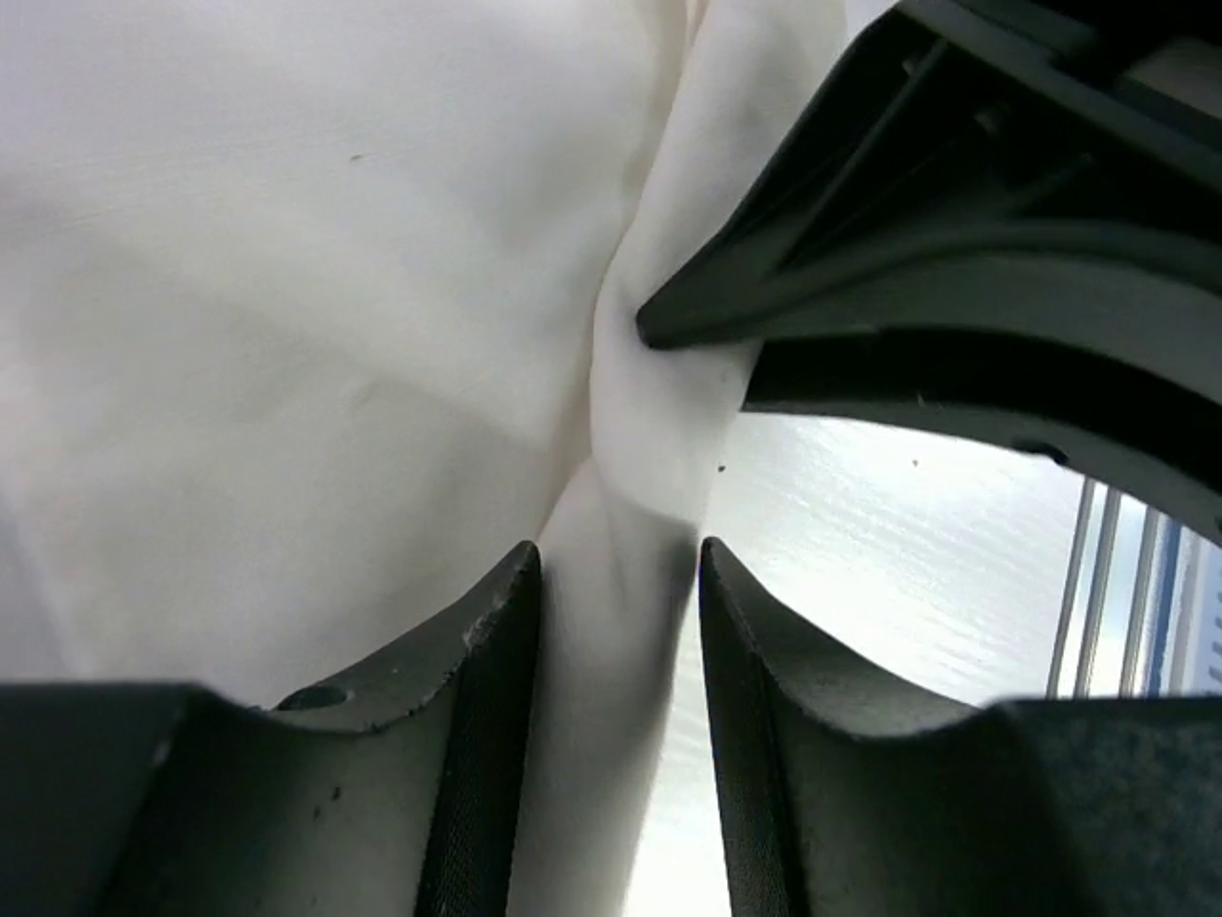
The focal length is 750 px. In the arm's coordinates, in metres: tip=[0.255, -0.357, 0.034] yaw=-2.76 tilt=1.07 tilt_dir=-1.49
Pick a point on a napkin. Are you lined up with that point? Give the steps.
Napkin: at (289, 344)
Spot straight below the gripper: (583, 554)
Offset right in the picture ≈ -0.060 m
Offset up in the picture ≈ 0.041 m
Picture right, in the arm's axes = (cos(yaw), sin(yaw)) = (cos(-2.76), sin(-2.76)) = (-0.928, -0.372)
Picture up, in the arm's axes = (-sin(yaw), cos(yaw)) = (0.372, -0.928)
Move = offset right * picture right + offset up * picture up = -0.060 * (-0.928, -0.372) + 0.041 * (0.372, -0.928) = (0.071, -0.016) m
Target = tip + move = (0.255, -0.357) + (0.071, -0.016) = (0.326, -0.373) m
Length of the move = sqrt(0.071^2 + (-0.016)^2) = 0.073 m
Lined up (within 0.02 m)? 0.073 >= 0.02, so no
